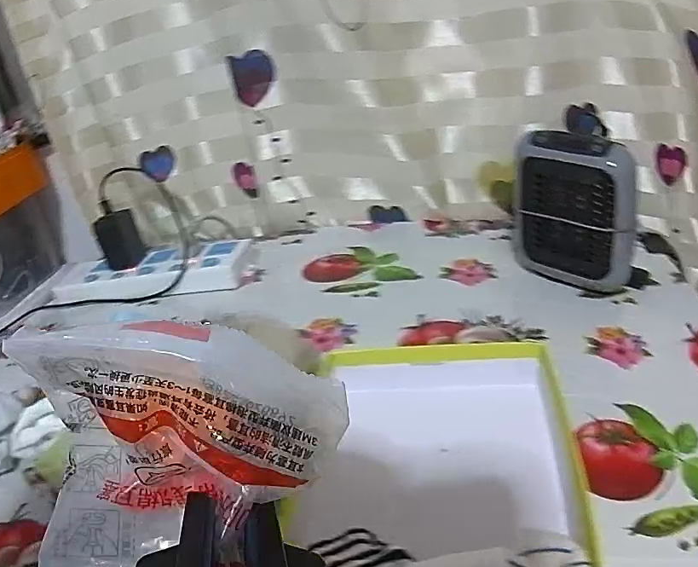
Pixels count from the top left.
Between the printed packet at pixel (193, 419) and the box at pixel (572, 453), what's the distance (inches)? 8.5
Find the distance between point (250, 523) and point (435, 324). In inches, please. 13.7
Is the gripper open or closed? The gripper is closed on something it is holding.
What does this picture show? A gripper holds a clear printed plastic packet beside an open white box with a yellow-green rim, on a table with a fruit-and-flower cloth, with a power strip and a grey appliance near a curtain.
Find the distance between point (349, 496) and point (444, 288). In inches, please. 10.0
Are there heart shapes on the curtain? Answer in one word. Yes
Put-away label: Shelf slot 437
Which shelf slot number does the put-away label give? Shelf slot 437
